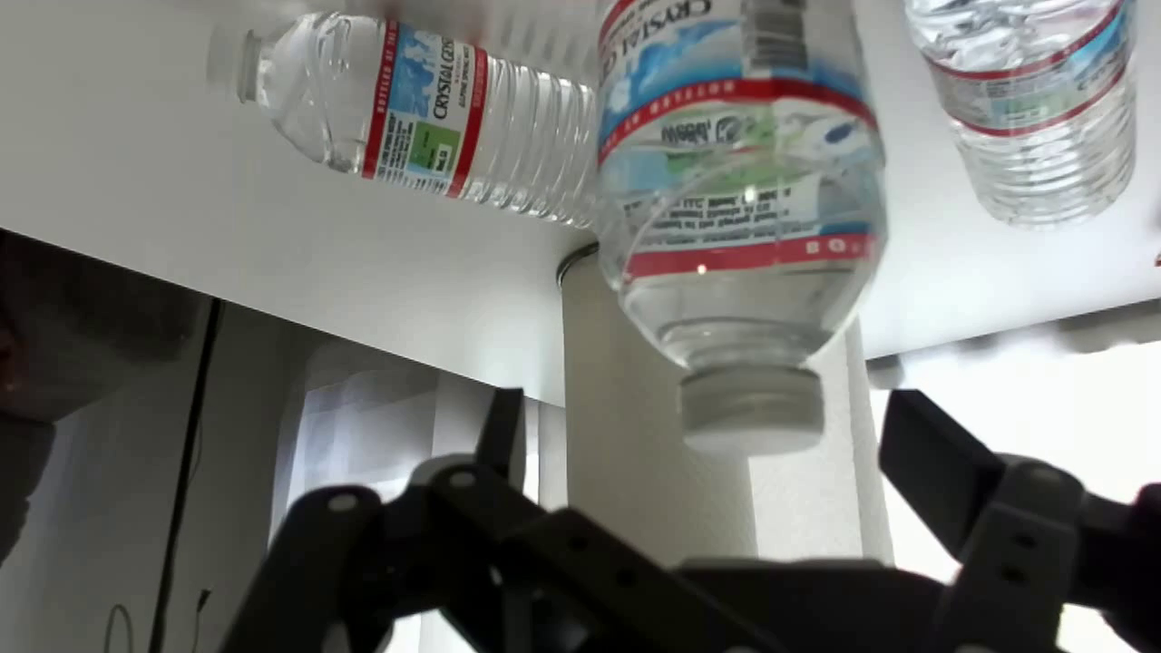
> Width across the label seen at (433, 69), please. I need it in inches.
Approximately 1.6in.
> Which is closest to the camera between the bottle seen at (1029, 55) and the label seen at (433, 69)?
The bottle.
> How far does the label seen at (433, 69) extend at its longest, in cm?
Approximately 6.1cm.
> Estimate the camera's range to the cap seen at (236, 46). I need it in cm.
Approximately 25.0cm.
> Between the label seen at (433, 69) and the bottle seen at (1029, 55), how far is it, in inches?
Approximately 8.1in.
